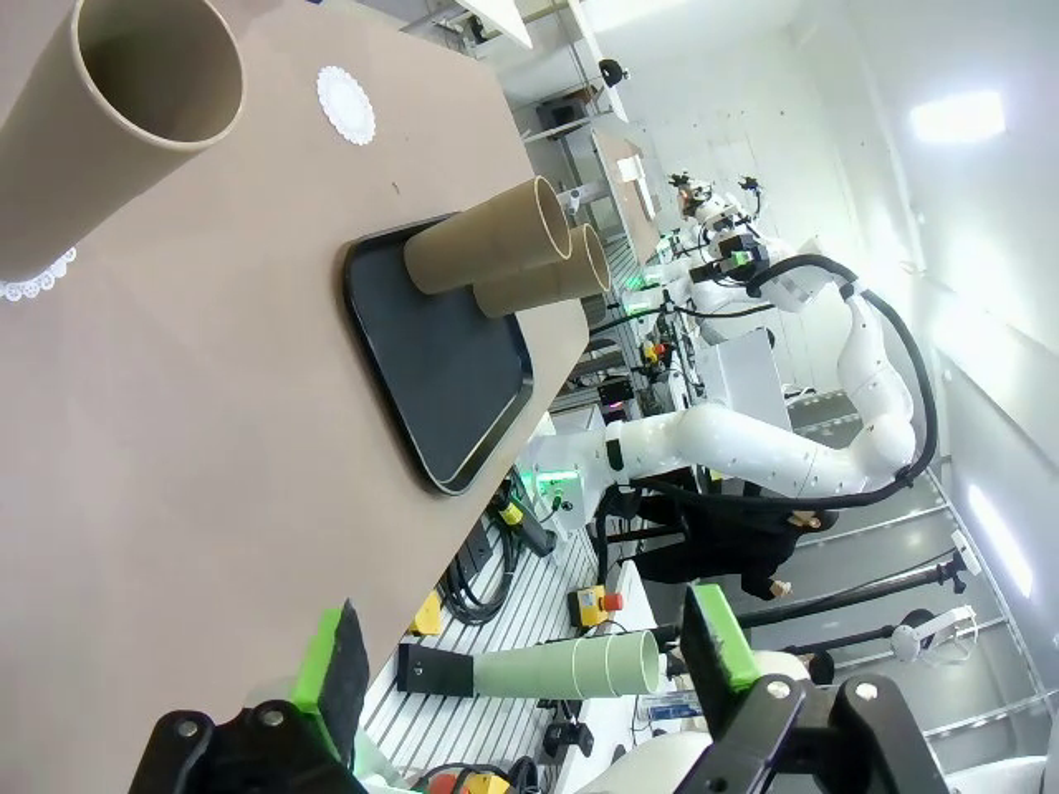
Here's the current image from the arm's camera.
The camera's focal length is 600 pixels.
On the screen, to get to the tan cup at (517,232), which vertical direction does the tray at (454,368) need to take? up
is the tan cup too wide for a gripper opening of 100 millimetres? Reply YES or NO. NO
